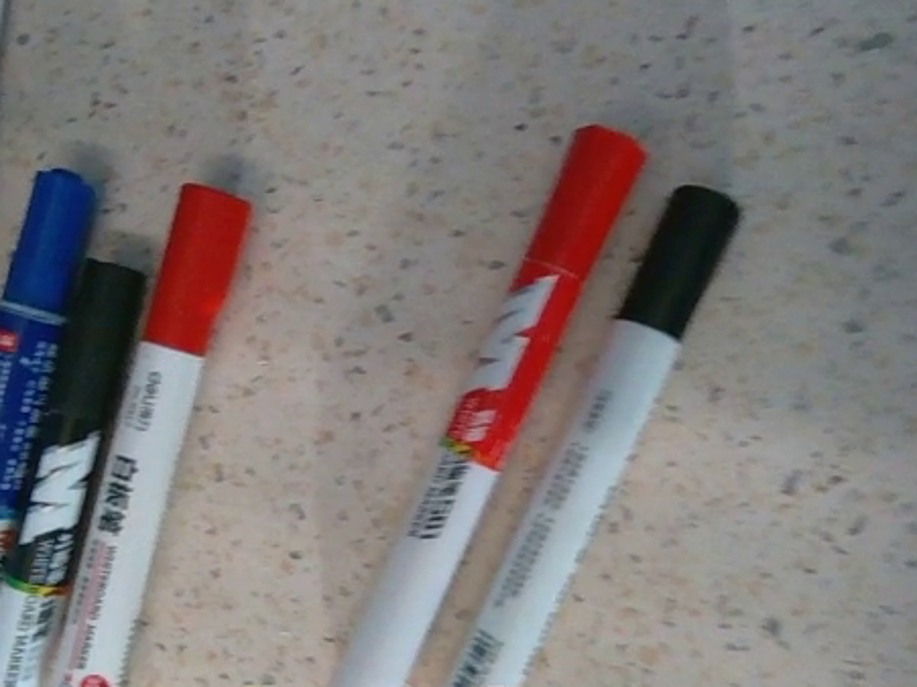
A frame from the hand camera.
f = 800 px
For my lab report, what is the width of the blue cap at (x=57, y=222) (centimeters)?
roughly 1.5 centimeters
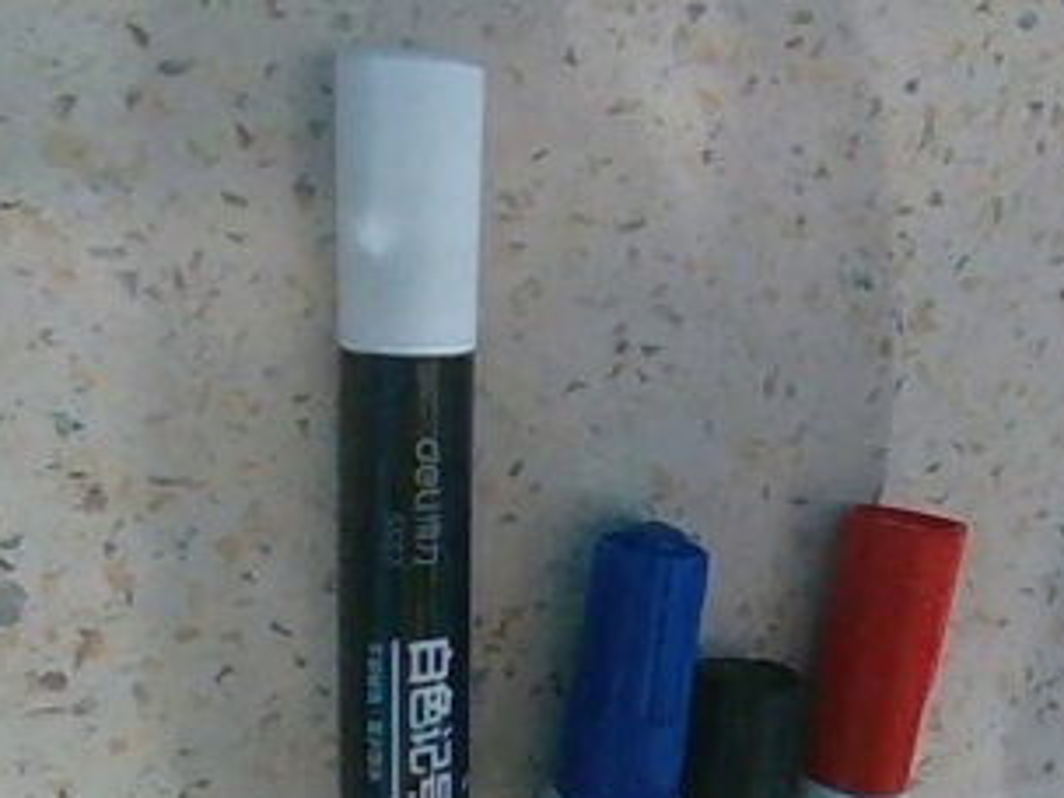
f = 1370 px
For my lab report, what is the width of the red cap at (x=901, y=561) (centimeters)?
roughly 1.6 centimeters
